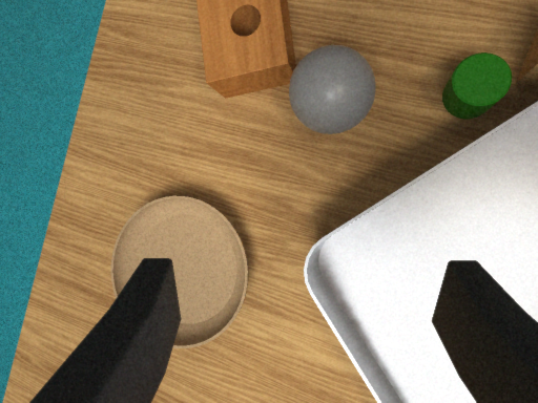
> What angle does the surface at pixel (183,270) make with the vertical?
around 90°
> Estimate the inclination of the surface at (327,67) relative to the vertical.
around 80°
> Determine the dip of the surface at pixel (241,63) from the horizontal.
around 0°
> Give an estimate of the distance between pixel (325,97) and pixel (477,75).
around 8.5 cm
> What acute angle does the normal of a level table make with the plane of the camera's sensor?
around 75°
